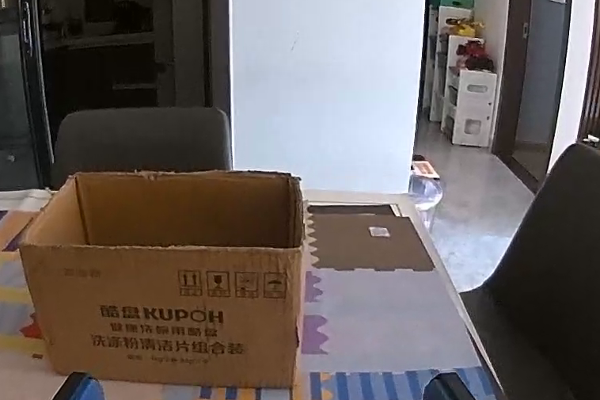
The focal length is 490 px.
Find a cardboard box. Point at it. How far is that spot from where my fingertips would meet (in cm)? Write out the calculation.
Where the fingertips would meet: pixel (268, 377), depth ≈ 12.9 cm
Cardboard box: pixel (170, 300), depth ≈ 37.6 cm
Forward = object depth - fingertip depth = 37.6 - 12.9 = 24.7 cm
Right of the fingertips ≈ -7.4 cm
Down from the fingertips ≈ 0.9 cm
Straight-line distance = √(forward² + right² + down²) = √(24.7² + (-7.4)² + 0.9²) = 25.8 cm
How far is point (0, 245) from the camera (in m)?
0.660
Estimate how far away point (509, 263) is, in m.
0.848
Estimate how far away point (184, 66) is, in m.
1.657
